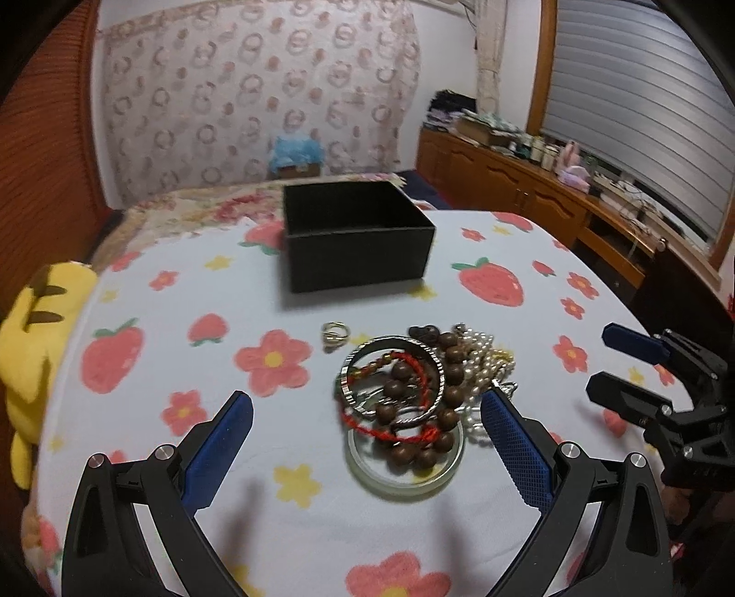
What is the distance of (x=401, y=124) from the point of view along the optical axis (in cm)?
186.9

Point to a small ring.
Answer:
[333, 330]

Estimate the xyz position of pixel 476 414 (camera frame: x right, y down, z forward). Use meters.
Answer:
(0.069, 0.065, 0.163)

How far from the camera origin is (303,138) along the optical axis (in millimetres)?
1735

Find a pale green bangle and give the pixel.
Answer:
(405,478)

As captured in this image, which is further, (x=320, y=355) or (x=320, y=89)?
(x=320, y=89)

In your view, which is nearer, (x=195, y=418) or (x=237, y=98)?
(x=195, y=418)

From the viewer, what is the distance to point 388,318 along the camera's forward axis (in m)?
0.231

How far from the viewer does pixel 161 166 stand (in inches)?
55.45

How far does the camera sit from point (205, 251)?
28.3 cm

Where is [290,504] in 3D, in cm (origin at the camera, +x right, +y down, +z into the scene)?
(-4.2, 10.3, 12.3)

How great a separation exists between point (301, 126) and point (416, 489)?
215.9cm

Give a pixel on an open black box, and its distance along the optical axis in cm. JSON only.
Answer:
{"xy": [357, 236], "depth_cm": 21.7}

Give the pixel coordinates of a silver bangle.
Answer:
(394, 374)

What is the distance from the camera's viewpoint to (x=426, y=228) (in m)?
0.231

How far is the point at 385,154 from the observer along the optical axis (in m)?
1.964

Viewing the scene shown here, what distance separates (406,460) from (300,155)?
6.661ft

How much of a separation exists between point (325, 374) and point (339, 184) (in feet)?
0.728

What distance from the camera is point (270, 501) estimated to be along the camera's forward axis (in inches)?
4.80

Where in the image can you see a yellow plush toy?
[32, 330]

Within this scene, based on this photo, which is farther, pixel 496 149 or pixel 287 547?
pixel 496 149

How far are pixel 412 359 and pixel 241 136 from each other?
2.061 metres
